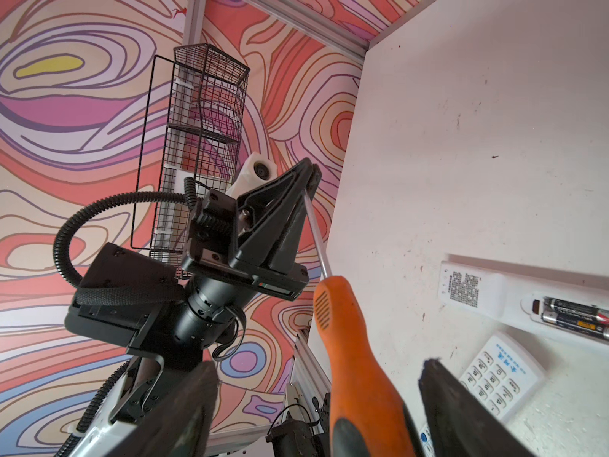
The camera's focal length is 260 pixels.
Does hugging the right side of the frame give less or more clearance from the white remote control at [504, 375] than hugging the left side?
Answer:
less
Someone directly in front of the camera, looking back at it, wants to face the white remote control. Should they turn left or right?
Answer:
left
